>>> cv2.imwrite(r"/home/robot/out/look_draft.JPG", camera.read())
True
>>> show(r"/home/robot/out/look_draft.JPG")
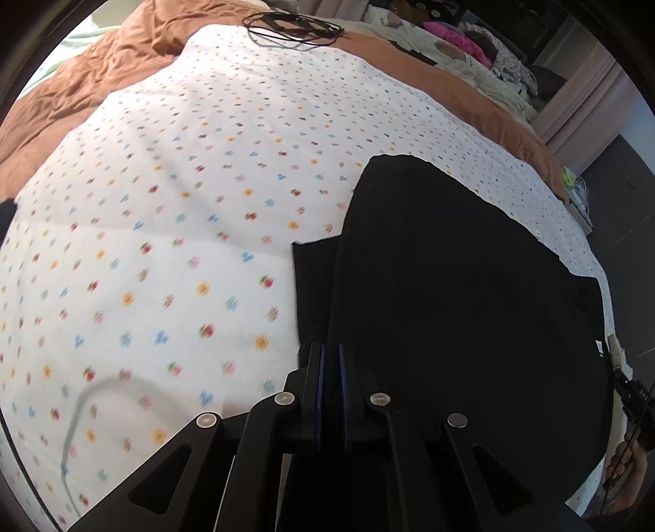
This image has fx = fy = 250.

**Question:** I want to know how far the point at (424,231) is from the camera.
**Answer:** 174 mm

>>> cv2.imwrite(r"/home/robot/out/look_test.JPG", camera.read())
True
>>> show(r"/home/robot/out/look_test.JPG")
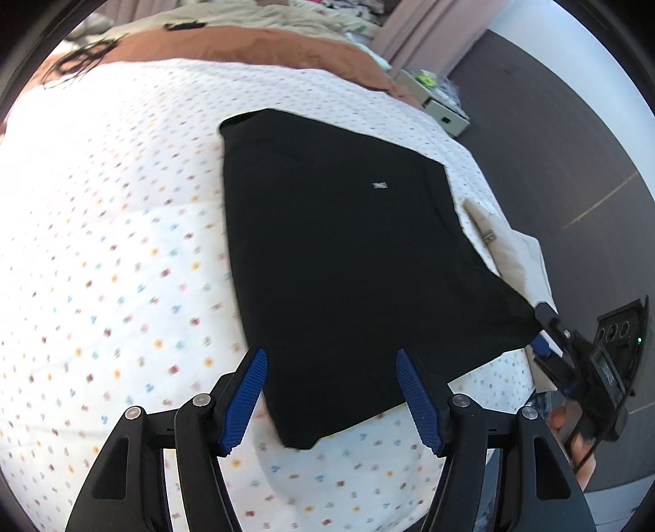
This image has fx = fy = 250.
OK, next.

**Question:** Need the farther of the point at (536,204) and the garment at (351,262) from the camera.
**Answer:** the point at (536,204)

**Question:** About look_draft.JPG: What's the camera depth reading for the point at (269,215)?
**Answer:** 178 mm

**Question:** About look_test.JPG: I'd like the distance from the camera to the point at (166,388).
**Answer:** 152 mm

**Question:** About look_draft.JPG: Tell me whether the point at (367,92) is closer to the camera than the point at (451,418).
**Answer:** no

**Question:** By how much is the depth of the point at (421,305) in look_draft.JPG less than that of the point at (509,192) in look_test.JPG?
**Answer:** 991 mm

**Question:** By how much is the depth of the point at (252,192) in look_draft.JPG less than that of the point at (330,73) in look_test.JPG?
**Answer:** 310 mm

